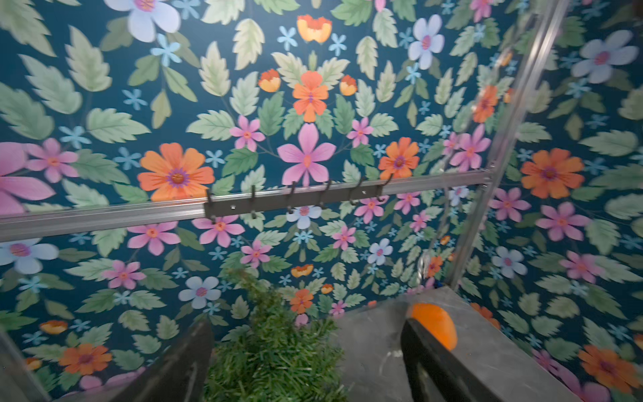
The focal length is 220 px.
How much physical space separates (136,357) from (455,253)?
99.2 cm

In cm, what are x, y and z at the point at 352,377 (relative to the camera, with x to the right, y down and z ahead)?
(10.2, 39.7, 54.5)

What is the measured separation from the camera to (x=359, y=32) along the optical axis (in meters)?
0.416

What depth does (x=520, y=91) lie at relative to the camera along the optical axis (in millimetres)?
588

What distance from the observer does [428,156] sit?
1.942 feet

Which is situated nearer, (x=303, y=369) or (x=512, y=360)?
(x=303, y=369)

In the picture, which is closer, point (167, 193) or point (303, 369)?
point (303, 369)

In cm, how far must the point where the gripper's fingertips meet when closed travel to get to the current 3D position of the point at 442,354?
4.8

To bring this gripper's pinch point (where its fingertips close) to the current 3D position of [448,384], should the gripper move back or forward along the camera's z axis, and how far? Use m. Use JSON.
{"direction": "back", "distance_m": 0.026}

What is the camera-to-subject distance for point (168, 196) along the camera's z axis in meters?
0.422

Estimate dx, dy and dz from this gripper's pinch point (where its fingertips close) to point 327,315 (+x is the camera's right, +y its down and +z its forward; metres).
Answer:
(0.053, 0.282, 0.610)

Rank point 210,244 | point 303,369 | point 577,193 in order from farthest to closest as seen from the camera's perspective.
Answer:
1. point 577,193
2. point 210,244
3. point 303,369

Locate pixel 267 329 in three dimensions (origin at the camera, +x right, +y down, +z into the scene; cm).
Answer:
(-4.4, 11.9, 22.6)

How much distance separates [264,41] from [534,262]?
0.848 metres

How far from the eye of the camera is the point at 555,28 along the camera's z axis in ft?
1.725

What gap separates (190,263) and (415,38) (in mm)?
644

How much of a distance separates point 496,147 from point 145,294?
96.8cm

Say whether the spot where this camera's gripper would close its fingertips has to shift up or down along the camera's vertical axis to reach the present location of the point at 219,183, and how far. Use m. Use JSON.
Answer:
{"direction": "up", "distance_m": 0.085}

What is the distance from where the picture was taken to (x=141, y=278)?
46.3 centimetres

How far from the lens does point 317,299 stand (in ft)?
2.185

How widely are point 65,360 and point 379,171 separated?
31.24 inches

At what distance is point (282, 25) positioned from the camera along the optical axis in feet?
1.228

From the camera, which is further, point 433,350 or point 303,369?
point 303,369

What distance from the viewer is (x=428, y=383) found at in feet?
0.271

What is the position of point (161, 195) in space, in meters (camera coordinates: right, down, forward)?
(-0.277, -0.012, 0.417)

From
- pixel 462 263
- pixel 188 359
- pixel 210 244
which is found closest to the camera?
pixel 188 359

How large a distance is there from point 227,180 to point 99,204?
213 millimetres
